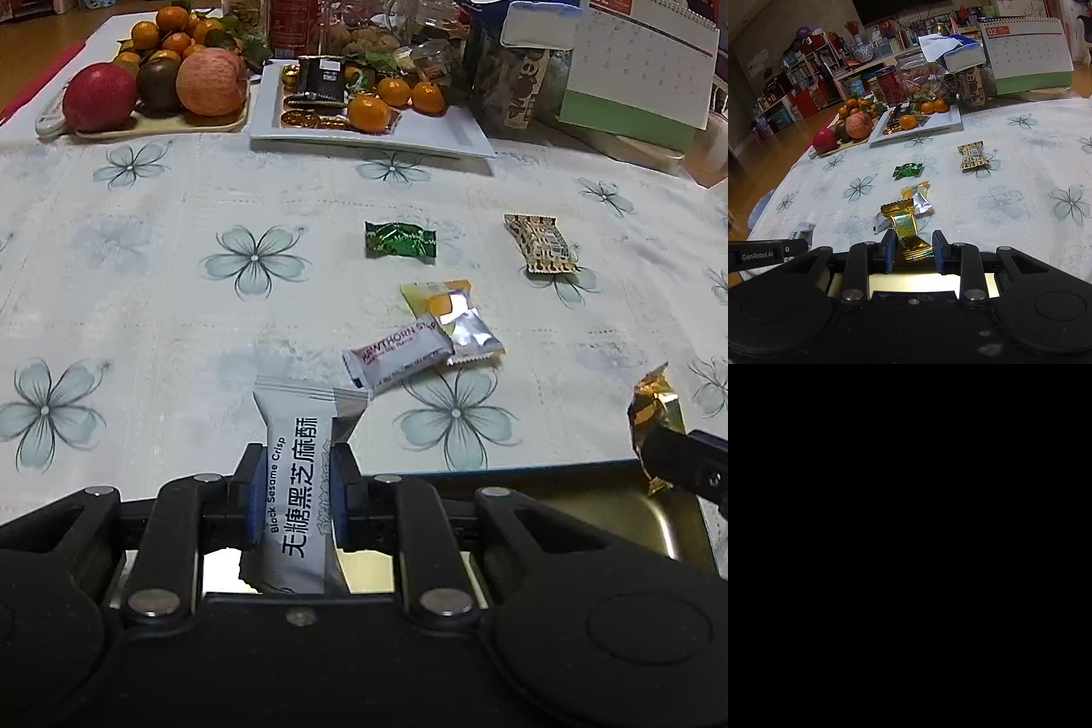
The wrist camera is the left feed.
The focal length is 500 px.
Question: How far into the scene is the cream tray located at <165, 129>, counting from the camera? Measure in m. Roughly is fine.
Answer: 0.44

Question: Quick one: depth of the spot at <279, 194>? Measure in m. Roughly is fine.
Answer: 0.40

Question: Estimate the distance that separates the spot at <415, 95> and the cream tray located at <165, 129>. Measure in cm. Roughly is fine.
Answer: 29

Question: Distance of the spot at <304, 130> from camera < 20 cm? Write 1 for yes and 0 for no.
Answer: 0

